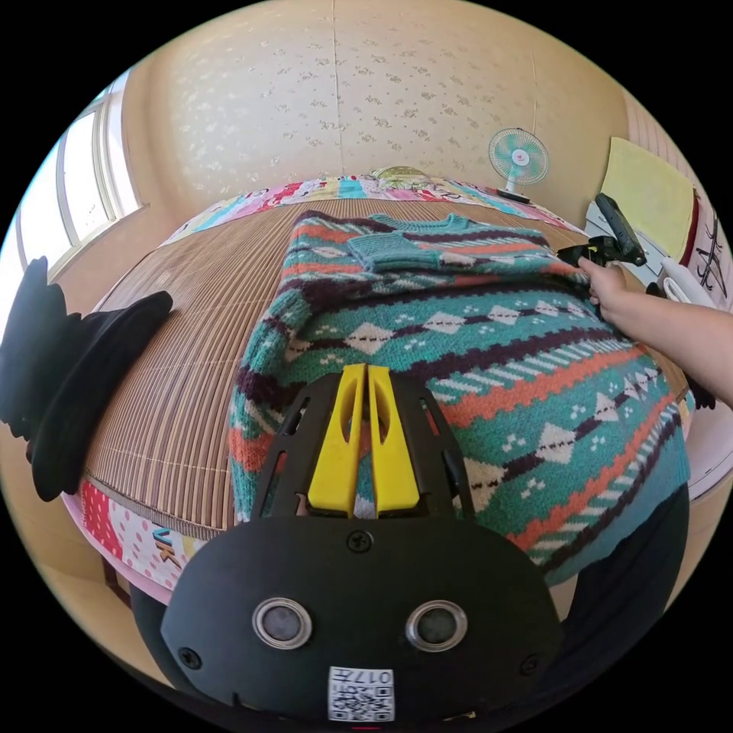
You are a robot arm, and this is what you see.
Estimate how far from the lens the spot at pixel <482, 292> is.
0.259 m
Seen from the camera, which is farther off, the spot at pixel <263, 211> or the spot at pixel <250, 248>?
the spot at pixel <263, 211>
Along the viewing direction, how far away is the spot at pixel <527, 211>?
0.816 m
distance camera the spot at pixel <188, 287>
0.336 m
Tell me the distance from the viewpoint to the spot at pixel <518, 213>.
0.733 m
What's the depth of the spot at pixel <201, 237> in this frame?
0.615 m
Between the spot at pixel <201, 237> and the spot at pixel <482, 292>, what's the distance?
1.029 m
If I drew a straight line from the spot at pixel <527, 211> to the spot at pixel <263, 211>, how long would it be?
1.392 m
